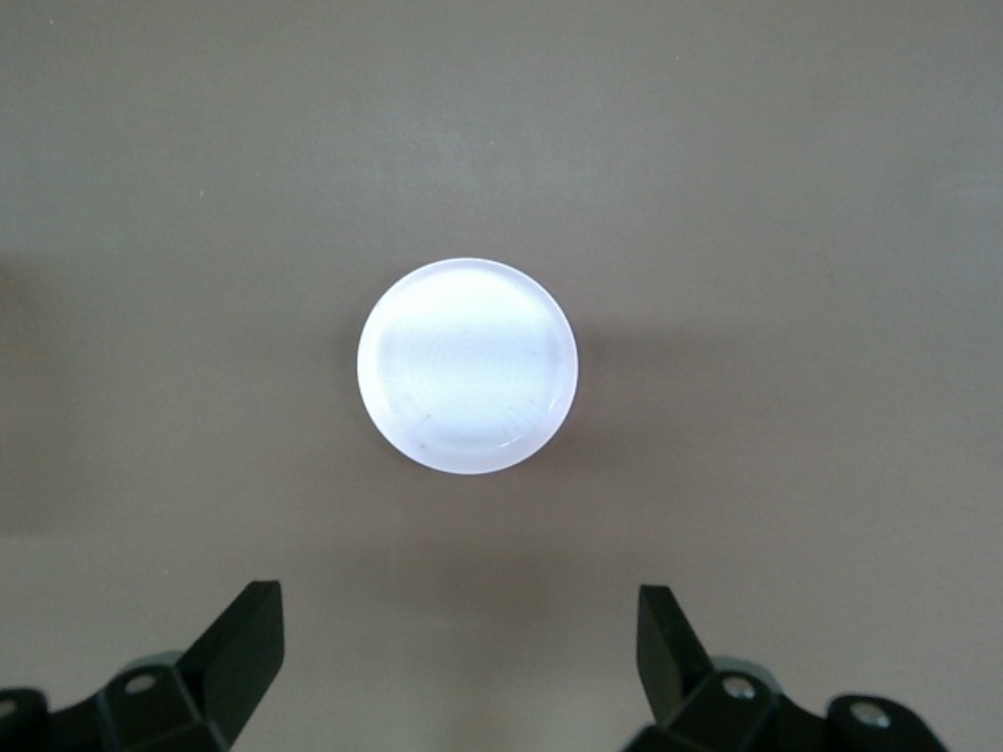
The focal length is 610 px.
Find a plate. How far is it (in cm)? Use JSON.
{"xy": [467, 353], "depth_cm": 52.1}
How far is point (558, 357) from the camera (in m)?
0.520
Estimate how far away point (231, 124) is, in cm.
48.5
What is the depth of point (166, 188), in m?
0.495
